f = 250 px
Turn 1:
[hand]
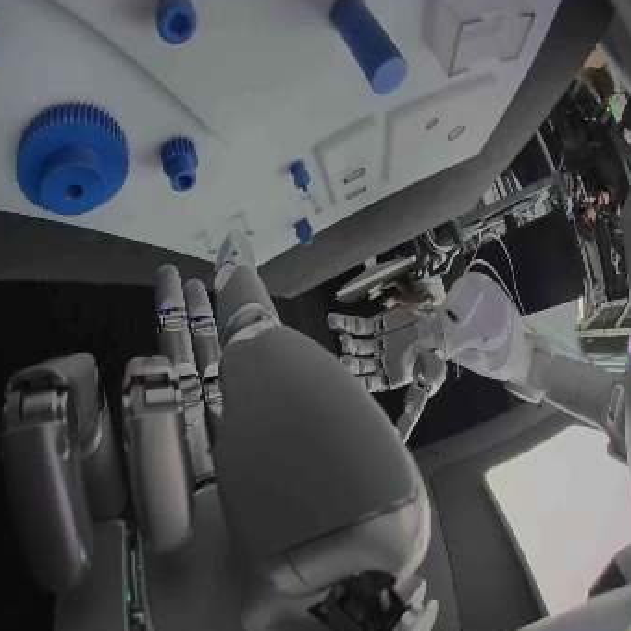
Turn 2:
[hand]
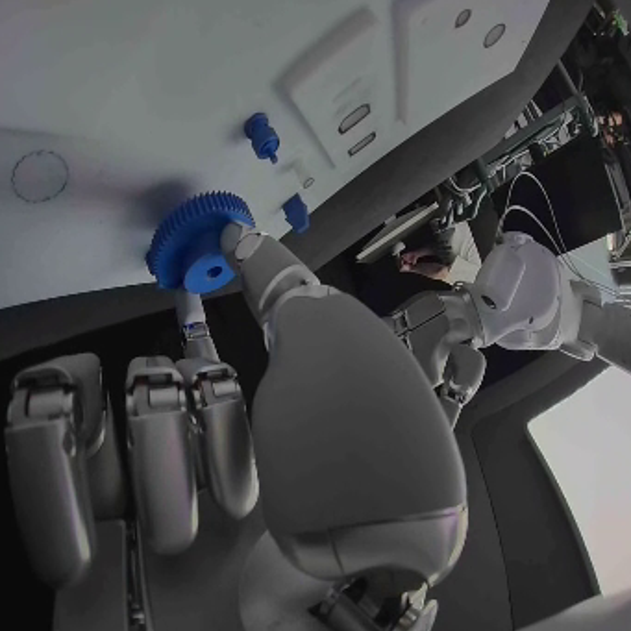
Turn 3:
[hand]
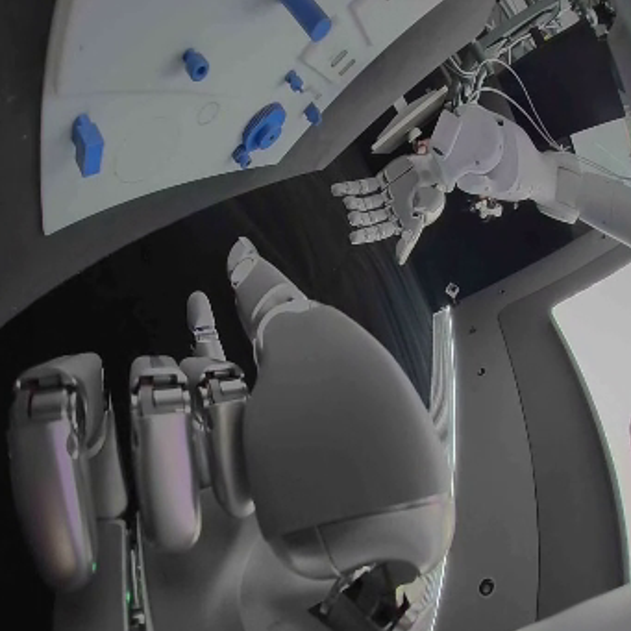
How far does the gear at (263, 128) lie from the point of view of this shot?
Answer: The range from the camera to the gear at (263, 128) is 26.0cm.
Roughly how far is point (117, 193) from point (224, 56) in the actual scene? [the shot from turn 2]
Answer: Straight-line distance, point (117, 193) to point (224, 56): 7.0cm.
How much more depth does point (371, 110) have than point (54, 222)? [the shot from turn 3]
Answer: With point (54, 222) set to zero depth, point (371, 110) sits at 43.9cm.
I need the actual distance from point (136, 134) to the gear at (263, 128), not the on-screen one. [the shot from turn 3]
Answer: Measured point to point, point (136, 134) and the gear at (263, 128) are 16.0cm apart.
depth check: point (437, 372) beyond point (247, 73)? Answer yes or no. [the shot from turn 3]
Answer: Yes.
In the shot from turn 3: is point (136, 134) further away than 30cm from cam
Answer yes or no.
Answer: No.
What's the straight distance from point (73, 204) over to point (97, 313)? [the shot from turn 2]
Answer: The direct distance between point (73, 204) and point (97, 313) works out to 13.3cm.
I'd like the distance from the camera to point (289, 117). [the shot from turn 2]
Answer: From where the picture was taken, point (289, 117) is about 12.3cm away.
